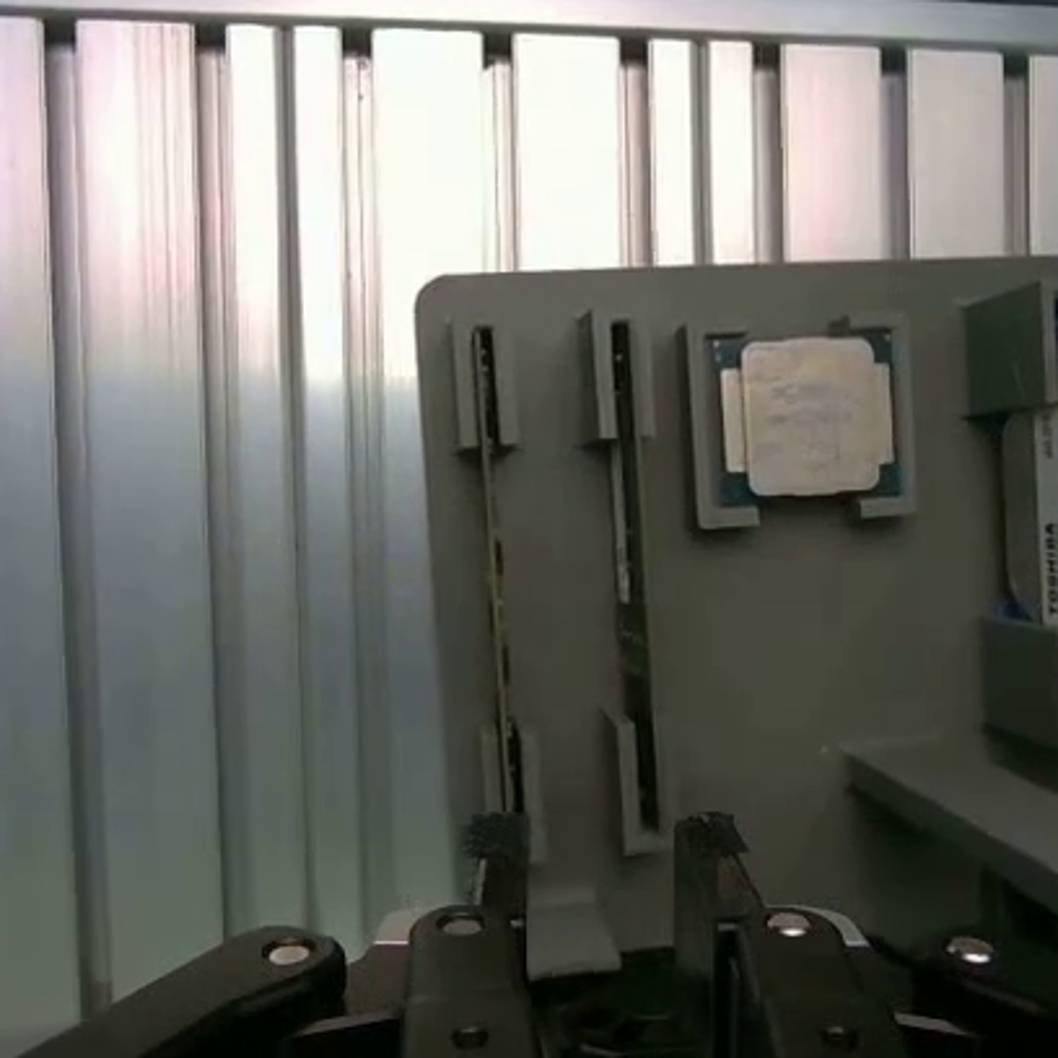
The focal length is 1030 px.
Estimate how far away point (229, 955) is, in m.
0.10
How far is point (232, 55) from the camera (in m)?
0.28
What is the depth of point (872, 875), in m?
0.30
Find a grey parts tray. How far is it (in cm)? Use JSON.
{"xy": [797, 631], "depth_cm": 29.7}
